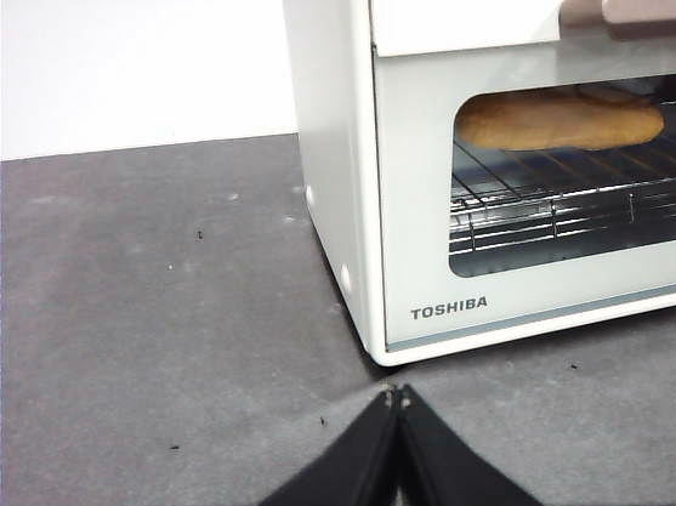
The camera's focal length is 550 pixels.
Along its own axes, the gripper should go toward the corn seen at [558, 121] by 0.099 meters right and 0.050 meters up.
Relative to the camera, the corn seen at [558, 121] sits at a depth of 0.344 meters.
